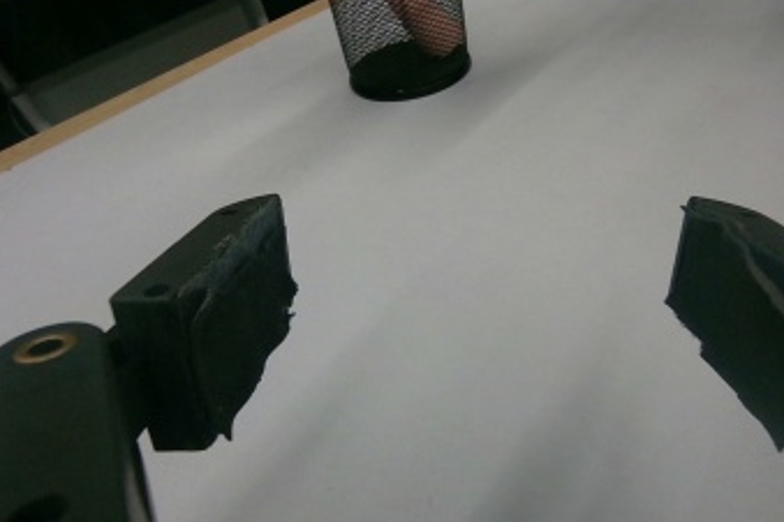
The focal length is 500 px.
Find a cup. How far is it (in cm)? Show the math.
Pixel: (403, 26)
Opposite edges: (338, 37), (464, 20)
Apparent size = sqrt((464 - 338)**2 + (37 - 20)**2) = 127 px
Actual size ~ 7.7 cm
Depth = focal length * actual size / apparent size = 500 * 7.7 / 127 = 30.3 cm
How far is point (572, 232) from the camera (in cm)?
20.6
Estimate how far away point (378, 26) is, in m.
0.285
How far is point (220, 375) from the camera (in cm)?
7.6
